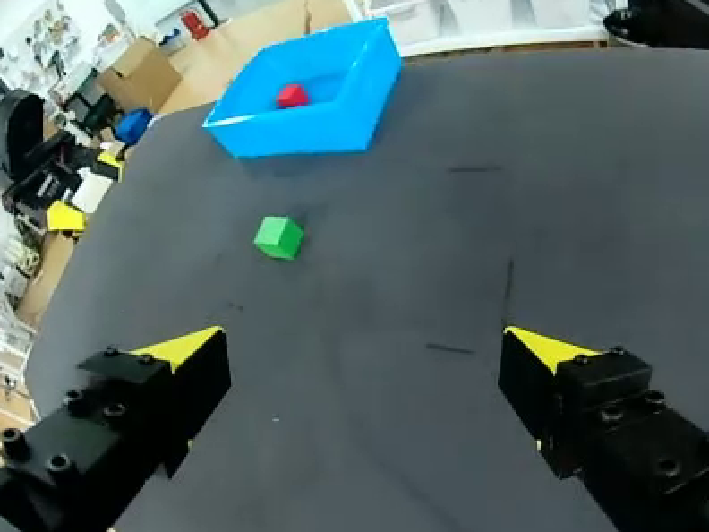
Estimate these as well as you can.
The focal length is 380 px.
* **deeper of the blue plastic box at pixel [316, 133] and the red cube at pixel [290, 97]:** red cube
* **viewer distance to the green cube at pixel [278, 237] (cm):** 34
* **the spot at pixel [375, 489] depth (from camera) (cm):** 23
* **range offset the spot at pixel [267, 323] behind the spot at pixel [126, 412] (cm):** 28
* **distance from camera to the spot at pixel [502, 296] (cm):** 26
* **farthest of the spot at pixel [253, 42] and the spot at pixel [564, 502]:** spot at pixel [253, 42]
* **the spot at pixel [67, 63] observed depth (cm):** 306
